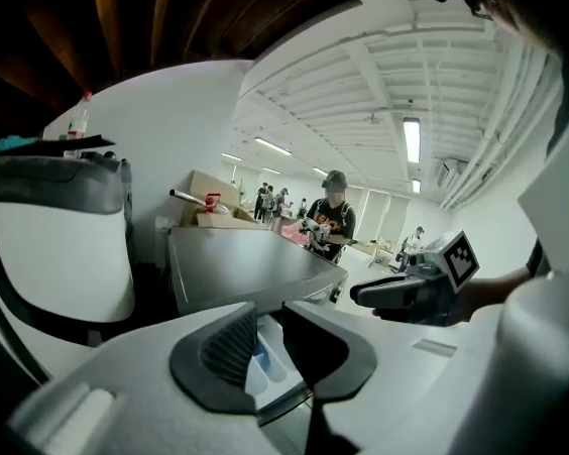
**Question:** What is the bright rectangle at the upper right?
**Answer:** A ceiling light.

**Question:** Guess how far the point at (x=188, y=171) is from the lens.
**Answer:** It's 1310 mm away.

**Question:** I need to know: is the point at (x=267, y=367) nearer the camera than the point at (x=348, y=143) is?
**Answer:** Yes.

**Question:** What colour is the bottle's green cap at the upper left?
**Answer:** The cap is red, not green.

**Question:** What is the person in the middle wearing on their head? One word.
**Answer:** Cap

